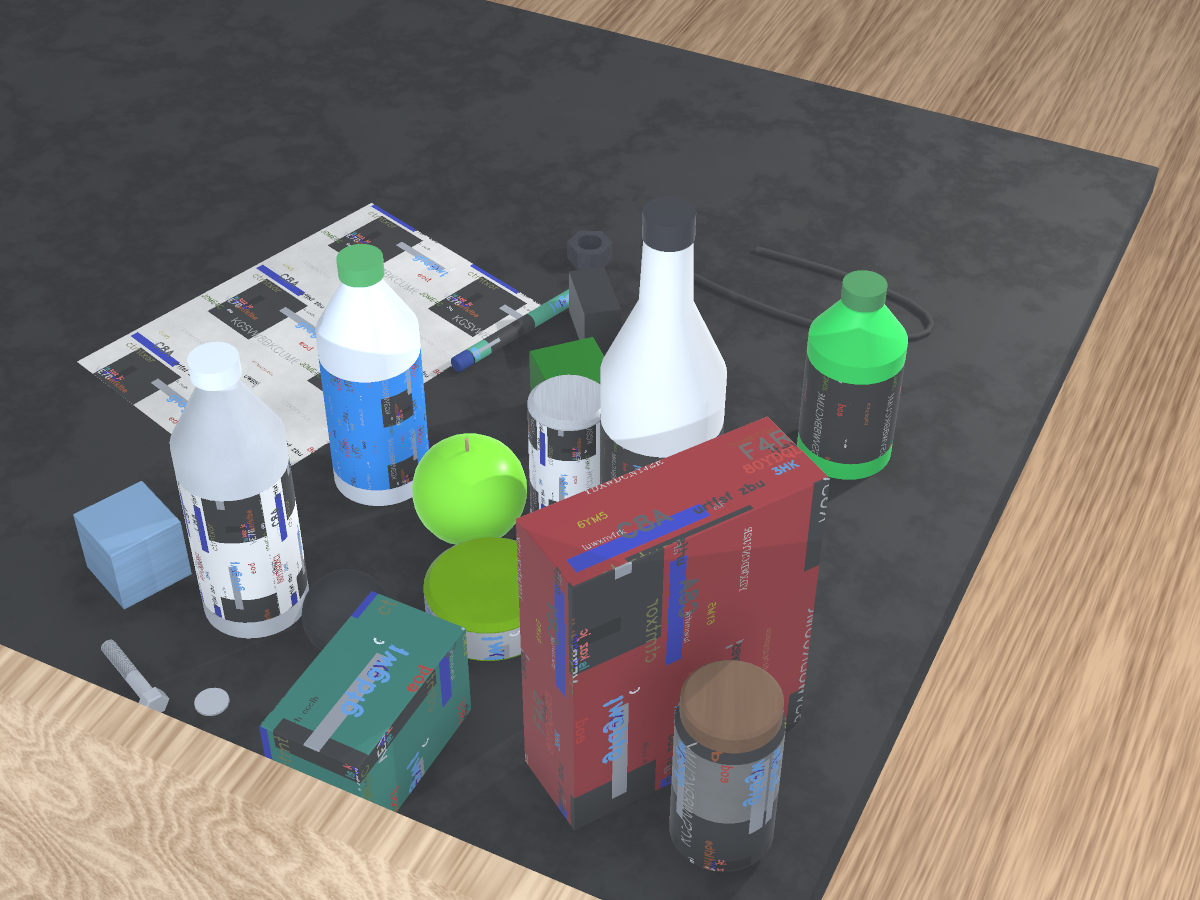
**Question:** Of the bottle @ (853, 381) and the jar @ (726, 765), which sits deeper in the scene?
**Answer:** The bottle

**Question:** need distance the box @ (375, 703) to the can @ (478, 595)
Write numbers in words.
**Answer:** Six inches

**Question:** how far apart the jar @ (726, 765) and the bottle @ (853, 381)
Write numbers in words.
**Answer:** Fourteen inches

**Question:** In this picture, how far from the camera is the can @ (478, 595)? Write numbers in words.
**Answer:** Forty-five inches

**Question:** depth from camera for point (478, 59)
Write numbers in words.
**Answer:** Sixty-seven inches

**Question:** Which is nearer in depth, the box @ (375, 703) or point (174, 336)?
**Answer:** The box @ (375, 703)

